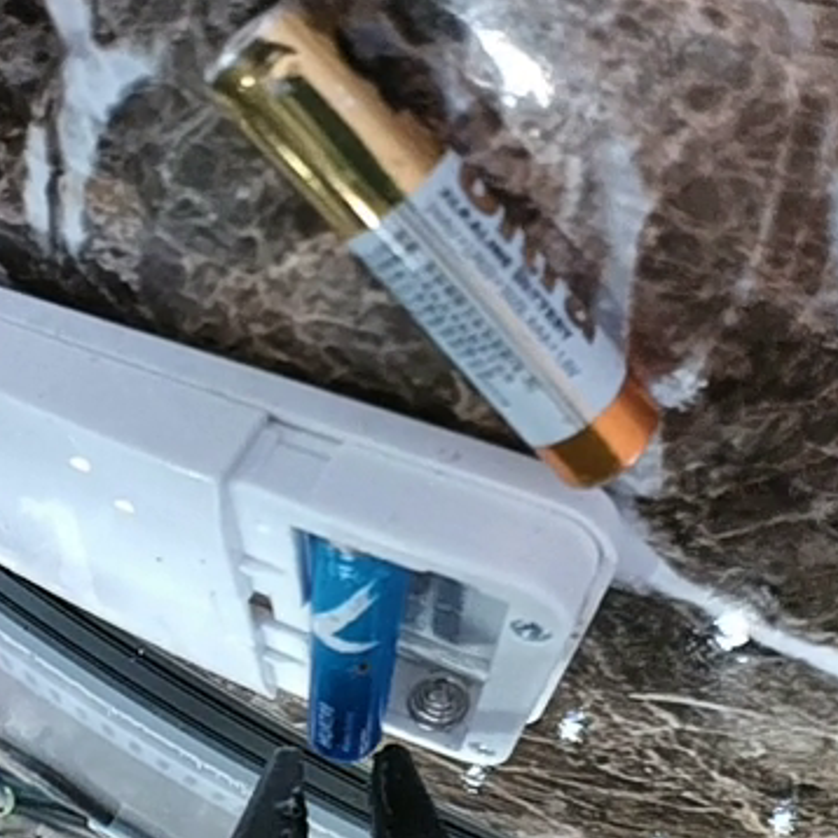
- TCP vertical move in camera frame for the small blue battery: up
